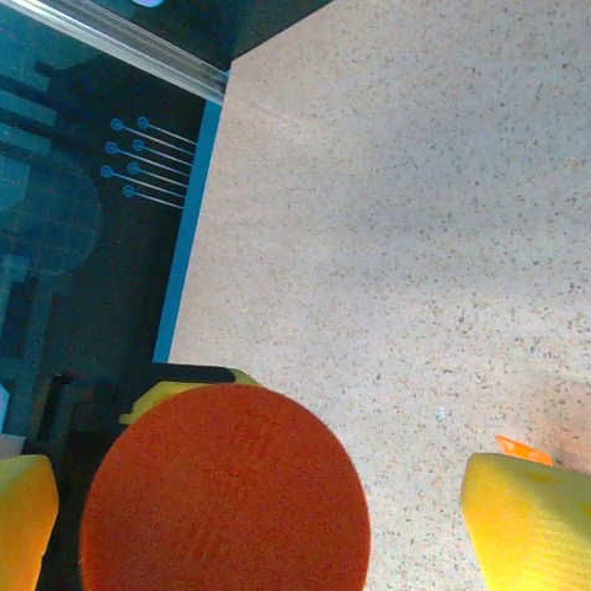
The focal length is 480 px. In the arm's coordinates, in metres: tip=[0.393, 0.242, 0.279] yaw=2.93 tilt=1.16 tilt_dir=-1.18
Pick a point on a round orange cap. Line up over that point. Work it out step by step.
Round orange cap: pixel (224, 499)
Going straight down, the gripper lands at: (257, 479)
Gap right in the picture ≈ 0.008 m (measured in the arm's xy plane; from this camera angle, the point appears left of the landing spot)
Gap up in the picture ≈ -0.003 m
Picture right, in the arm's axes = (cos(yaw), sin(yaw)) = (cos(2.93), sin(2.93)) = (-0.978, 0.210)
Picture up, in the arm's axes = (-sin(yaw), cos(yaw)) = (-0.210, -0.978)
Move = gap right × picture right + gap up × picture up = 0.008 × (-0.978, 0.210) + (-0.003) × (-0.210, -0.978) = (-0.007, 0.005) m
Target = tip + move = (0.393, 0.242) + (-0.007, 0.005) = (0.386, 0.247) m
Distance to move = √((-0.007)² + 0.005²) = 0.009 m
Already lined up (within 0.02 m)? 0.009 < 0.02, so yes
